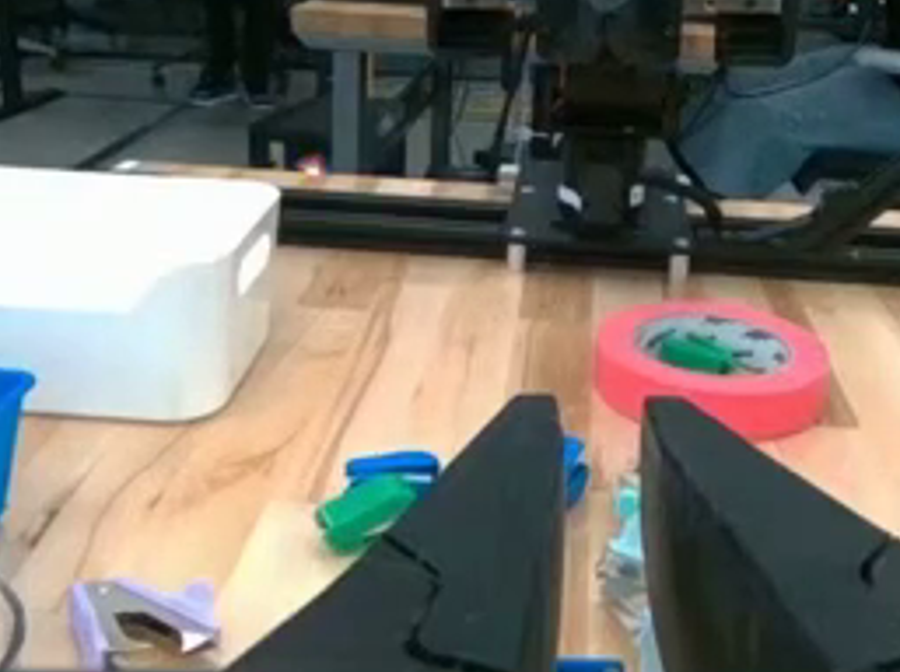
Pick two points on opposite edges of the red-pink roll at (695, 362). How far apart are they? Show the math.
True span: about 11.4 cm
Endpoints: (598, 345), (829, 386)
Apparent span = sqrt((829 - 598)^2 + (386 - 345)^2) = 235 px
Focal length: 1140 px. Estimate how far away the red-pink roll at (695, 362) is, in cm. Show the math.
Depth = focal length * true span / apparent span = 1140 * 11.4 / 235 = 55.3 cm
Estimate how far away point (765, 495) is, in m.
0.08
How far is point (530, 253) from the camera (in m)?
0.76
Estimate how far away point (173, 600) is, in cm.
37.6
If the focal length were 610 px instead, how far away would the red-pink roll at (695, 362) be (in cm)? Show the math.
Depth = focal length * true span / apparent span = 610 * 11.4 / 235 = 29.6 cm
